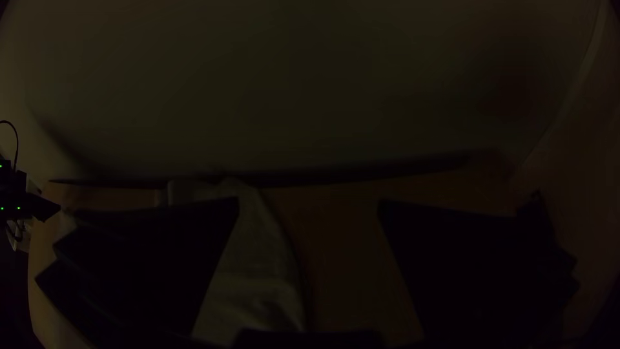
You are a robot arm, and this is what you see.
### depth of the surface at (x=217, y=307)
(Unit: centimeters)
roughly 18.4 centimeters

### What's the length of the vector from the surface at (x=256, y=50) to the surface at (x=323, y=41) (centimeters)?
roughly 5.6 centimeters

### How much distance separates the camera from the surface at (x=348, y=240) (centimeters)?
roughly 23.0 centimeters

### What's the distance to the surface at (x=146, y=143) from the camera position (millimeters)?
roughly 250 millimeters

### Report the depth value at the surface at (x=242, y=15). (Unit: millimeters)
roughly 143 millimeters

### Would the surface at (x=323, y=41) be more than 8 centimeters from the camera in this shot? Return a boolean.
true

